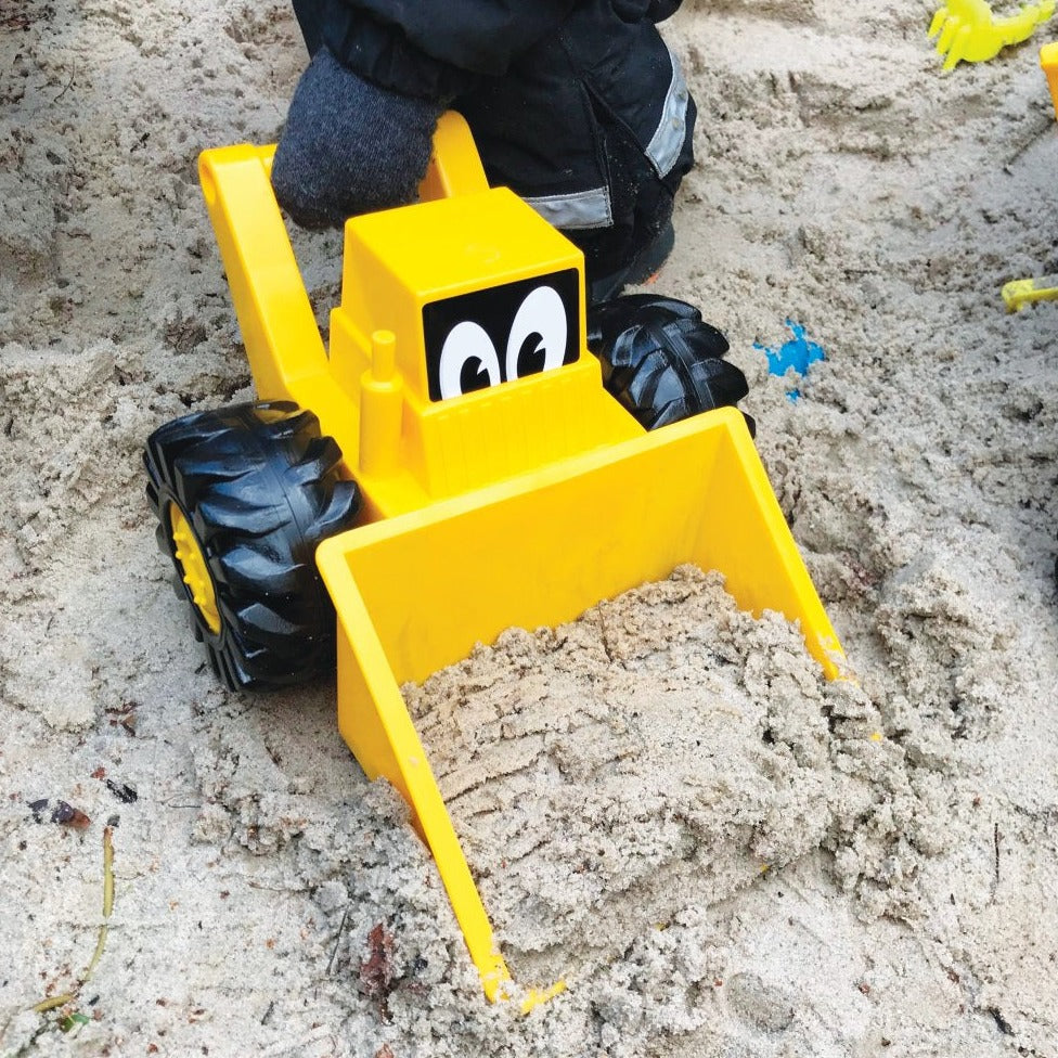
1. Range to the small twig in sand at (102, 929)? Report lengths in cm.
79.3cm from the camera.
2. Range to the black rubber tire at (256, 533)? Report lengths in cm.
78.9cm from the camera.
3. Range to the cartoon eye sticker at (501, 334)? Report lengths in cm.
80.1cm from the camera.
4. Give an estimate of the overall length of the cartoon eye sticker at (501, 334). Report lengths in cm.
Estimated 8.2cm.
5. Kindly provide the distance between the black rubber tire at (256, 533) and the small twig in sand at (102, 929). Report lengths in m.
I'd say 0.208m.
